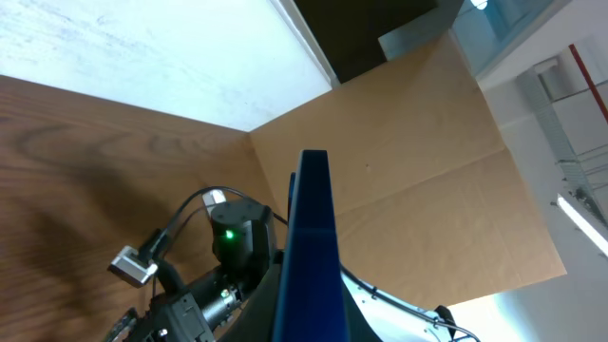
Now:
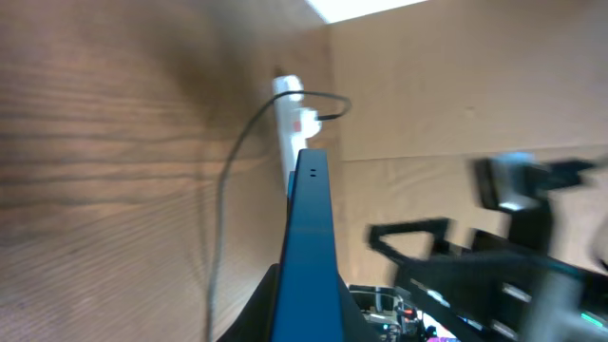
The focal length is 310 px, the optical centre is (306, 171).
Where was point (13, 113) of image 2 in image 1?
[36, 277]
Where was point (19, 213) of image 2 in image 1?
[44, 328]
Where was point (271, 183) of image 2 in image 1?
hidden
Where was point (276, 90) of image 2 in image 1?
[205, 202]
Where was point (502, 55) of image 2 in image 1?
[373, 123]
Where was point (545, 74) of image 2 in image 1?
[406, 128]
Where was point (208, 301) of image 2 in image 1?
out of view
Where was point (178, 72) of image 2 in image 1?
[125, 220]
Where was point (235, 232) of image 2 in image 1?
hidden
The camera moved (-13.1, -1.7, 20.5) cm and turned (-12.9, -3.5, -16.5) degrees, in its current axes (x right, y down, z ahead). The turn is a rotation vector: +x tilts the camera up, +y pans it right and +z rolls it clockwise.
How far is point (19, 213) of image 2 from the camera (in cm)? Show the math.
In image 1: (44, 328)
Lens distortion: small
With the camera's turn undone = (44, 328) rotated by (12.9, 3.5, 16.5) degrees = (67, 176)
Parallax in x = 67 − 19 = 48 px
Pixels from centre = 67 − 306 = -239 px
Depth = (focal length × move right − pixels from centre × move ahead) ÷ parallax = (310 × (-13.1) − (-239) × 20.5) ÷ 48 = (-4061 − (-4899.5)) ÷ 48 = 838.5 ÷ 48 = 17.5 cm
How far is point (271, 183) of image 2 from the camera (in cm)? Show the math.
In image 1: hidden, so can't triangulate
Depth ≈ 49.9 cm
